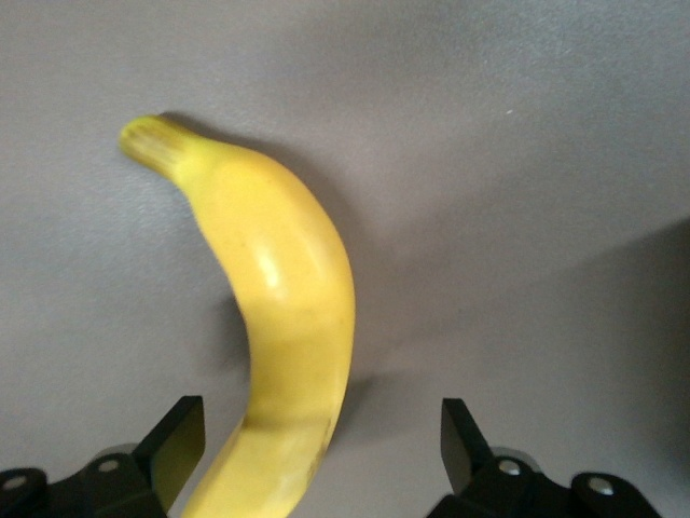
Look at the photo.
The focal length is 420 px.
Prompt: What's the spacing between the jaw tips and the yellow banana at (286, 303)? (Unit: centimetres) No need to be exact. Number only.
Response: 6

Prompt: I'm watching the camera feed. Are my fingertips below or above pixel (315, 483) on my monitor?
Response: above

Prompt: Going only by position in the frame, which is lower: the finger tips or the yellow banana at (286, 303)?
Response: the finger tips

